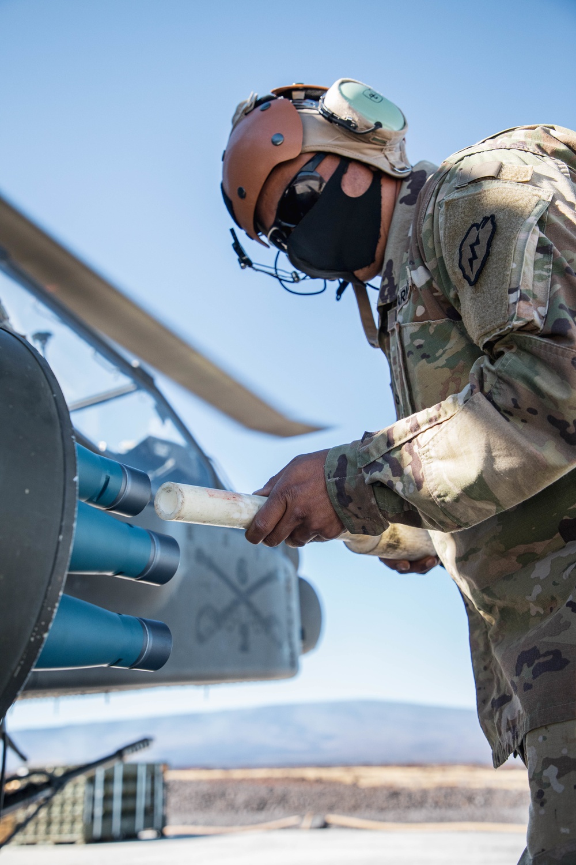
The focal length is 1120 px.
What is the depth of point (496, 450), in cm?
129.2
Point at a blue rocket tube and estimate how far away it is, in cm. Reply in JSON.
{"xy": [103, 638], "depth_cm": 145.3}
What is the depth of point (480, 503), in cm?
130.9
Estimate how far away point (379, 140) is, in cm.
174.4
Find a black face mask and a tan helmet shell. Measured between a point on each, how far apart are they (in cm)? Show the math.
Black face mask: at (337, 231), depth ~ 173.3 cm
Tan helmet shell: at (296, 141), depth ~ 174.9 cm
Difference across the image ~ 15.7 cm
Depth difference = 174.9 - 173.3 = 1.6 cm
Straight-line distance = sqrt(difference across the image**2 + depth difference**2) = sqrt(15.7**2 + 1.6**2) = 15.8 cm
